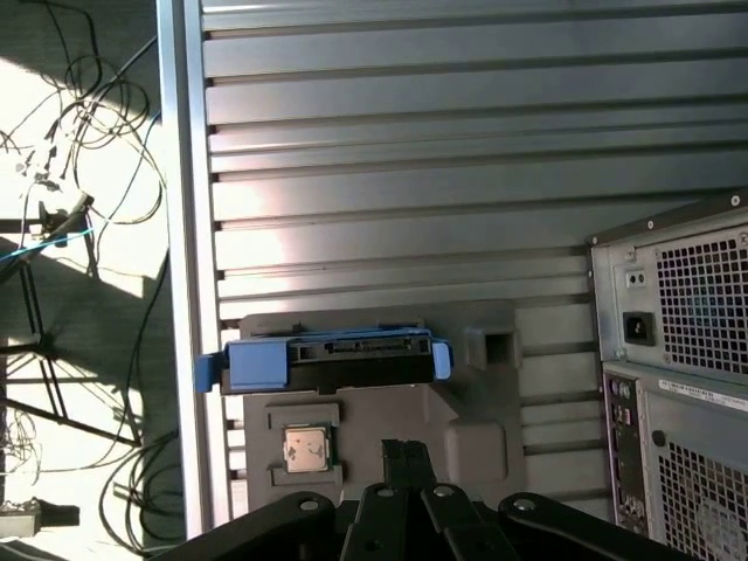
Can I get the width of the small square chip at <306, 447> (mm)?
That'd be about 36 millimeters.

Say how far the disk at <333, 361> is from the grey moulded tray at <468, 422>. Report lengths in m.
They're about 0.075 meters apart.

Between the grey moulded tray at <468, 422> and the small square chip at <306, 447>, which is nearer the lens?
The grey moulded tray, it seems.

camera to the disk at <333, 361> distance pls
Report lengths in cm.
Roughly 21.6 centimeters from the viewpoint.

